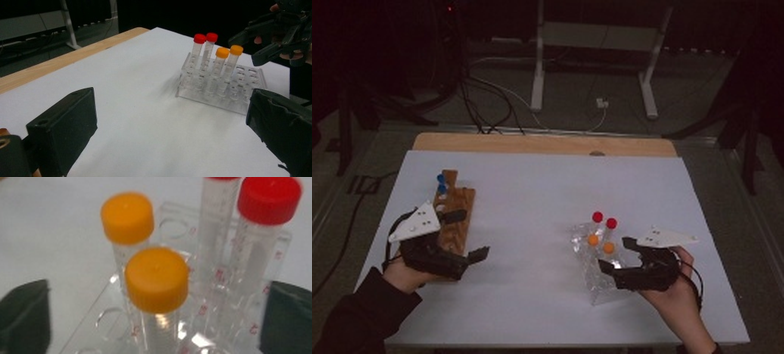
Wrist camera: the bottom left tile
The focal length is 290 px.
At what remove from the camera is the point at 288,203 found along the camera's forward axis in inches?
4.15

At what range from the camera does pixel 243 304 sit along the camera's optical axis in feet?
0.47

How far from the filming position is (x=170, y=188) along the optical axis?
1.049 feet

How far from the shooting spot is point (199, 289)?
0.501ft

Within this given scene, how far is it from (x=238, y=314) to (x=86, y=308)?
127 millimetres

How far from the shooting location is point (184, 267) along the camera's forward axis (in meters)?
0.10

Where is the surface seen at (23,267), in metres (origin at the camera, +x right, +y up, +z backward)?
(-0.120, -0.002, -0.256)

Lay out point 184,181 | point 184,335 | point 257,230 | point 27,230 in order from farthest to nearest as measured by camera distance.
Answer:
point 184,181
point 27,230
point 184,335
point 257,230

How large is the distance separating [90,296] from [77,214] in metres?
0.11

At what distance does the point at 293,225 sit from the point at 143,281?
227mm

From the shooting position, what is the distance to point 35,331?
7.5cm

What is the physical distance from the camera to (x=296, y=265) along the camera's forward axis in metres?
0.25

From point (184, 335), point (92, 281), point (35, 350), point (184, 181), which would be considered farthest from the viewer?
point (184, 181)

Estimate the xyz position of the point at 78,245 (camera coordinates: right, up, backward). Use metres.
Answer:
(-0.072, 0.019, -0.271)

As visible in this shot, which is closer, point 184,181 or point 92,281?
point 92,281

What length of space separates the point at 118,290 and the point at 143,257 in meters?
0.06

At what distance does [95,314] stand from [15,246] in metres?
0.17

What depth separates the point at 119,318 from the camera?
14.4 cm

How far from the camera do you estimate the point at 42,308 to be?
0.08 meters

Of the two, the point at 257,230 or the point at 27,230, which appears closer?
the point at 257,230

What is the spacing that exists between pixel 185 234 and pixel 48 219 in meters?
0.18

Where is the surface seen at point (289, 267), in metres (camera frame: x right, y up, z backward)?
(0.106, -0.003, -0.246)

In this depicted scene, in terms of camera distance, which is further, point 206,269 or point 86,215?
point 86,215
